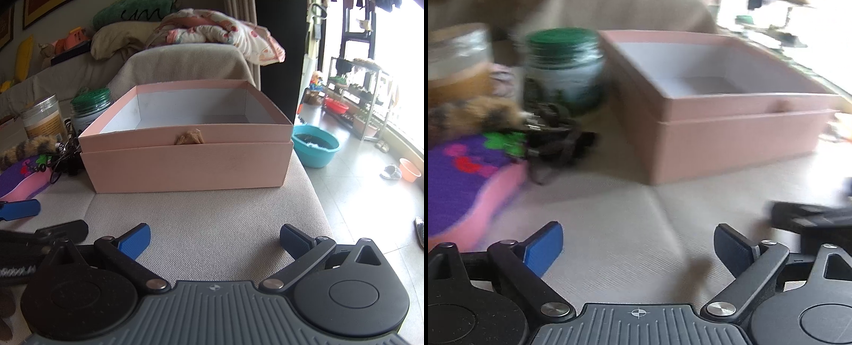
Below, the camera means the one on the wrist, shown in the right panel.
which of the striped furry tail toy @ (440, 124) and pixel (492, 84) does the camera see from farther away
pixel (492, 84)
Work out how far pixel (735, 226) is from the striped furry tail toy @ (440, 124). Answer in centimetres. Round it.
around 20 centimeters
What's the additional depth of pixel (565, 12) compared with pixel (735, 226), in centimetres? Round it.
around 17 centimeters
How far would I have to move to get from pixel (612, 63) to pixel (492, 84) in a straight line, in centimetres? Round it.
around 11 centimeters
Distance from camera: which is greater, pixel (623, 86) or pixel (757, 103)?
pixel (623, 86)
